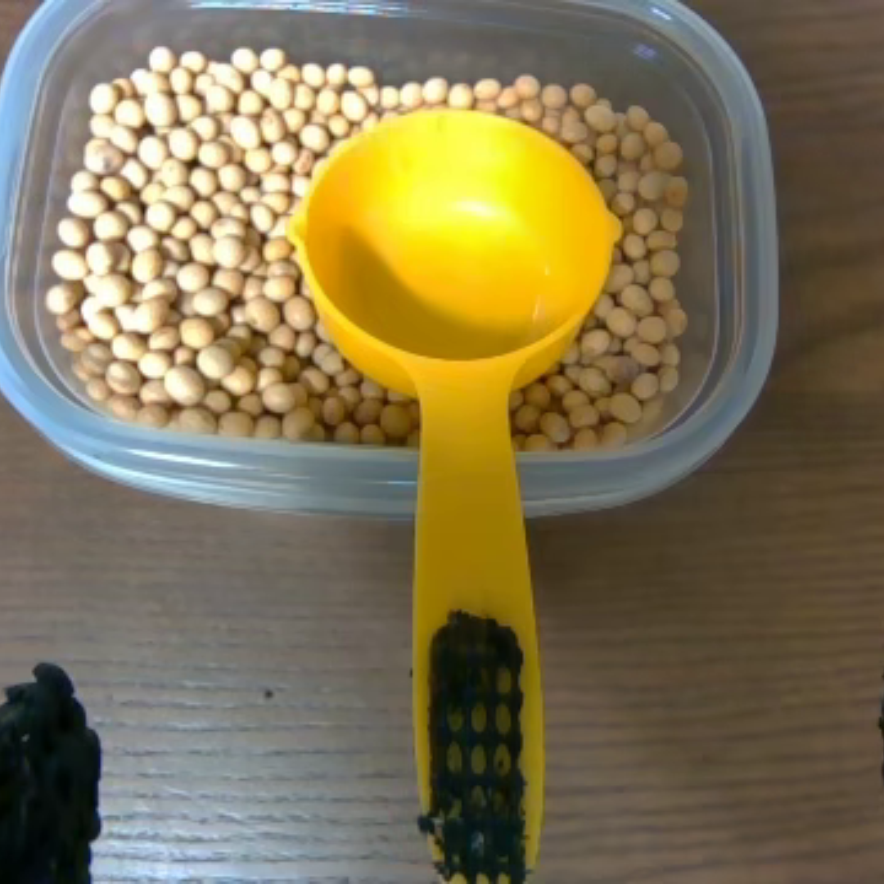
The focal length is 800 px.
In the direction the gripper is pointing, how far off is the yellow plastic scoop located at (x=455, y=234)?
About 12.0 cm.
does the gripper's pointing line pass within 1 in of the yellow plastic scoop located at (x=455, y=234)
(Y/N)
N.
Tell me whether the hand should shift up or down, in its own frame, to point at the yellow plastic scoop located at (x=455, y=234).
Up.
